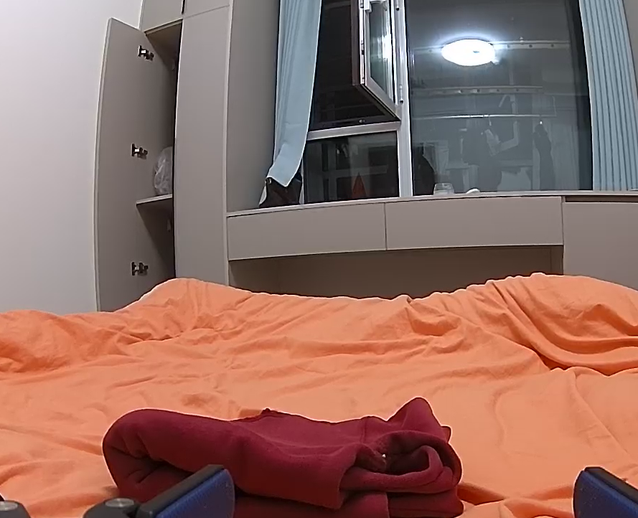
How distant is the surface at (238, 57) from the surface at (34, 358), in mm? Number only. 1834
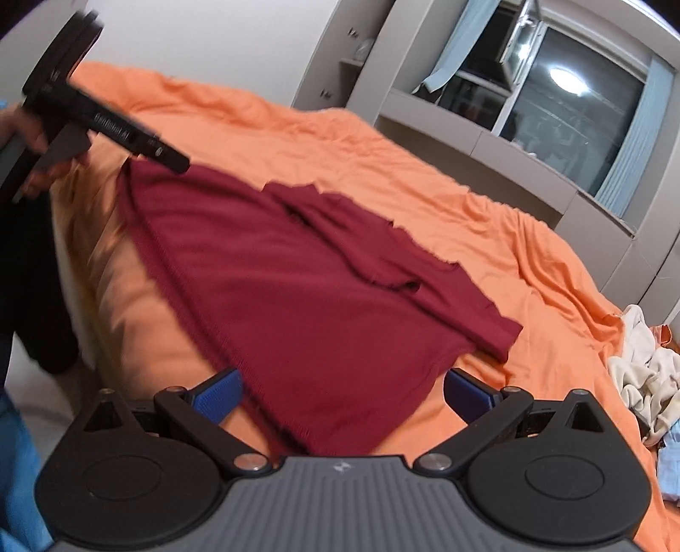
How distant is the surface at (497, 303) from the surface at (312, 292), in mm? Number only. 447
